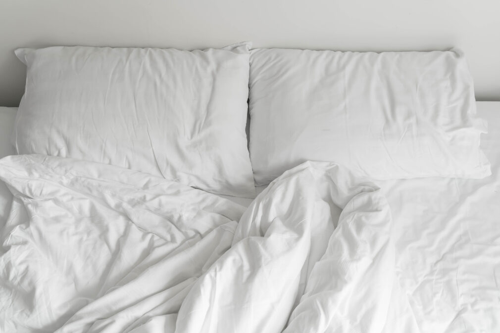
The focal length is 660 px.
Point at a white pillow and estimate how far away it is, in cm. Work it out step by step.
Position in the image: (141, 110)
Endpoints: (25, 93), (243, 127)
Size in the image = √((243 − 25)² + (127 − 93)²) = 221 px
Physical size ≈ 67.0 cm
Depth = focal length × physical size / size in the image = 660 × 67.0 / 221 = 200.1 cm
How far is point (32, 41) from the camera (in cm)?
221.7
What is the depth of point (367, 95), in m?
2.037
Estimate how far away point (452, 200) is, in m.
1.989
